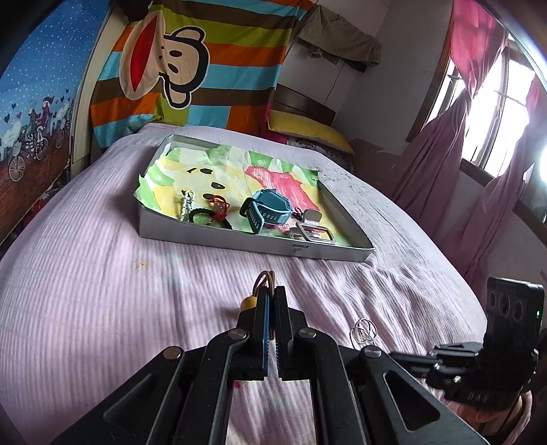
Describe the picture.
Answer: A black robot gripper reaches over a bed with a pale sheet, where a grey tray with a colourful inside holds several small objects, with a striped cartoon blanket behind it and pink curtains by a window.
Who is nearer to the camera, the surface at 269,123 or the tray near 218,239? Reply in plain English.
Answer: The tray near 218,239 is closest.
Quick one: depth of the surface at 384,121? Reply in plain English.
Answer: Estimated at 1.241 m.
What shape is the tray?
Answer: Rectangular
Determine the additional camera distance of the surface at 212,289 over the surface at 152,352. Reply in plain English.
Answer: Just about 0.073 m.
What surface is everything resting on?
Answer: A bed with a pale, pinkish sheet
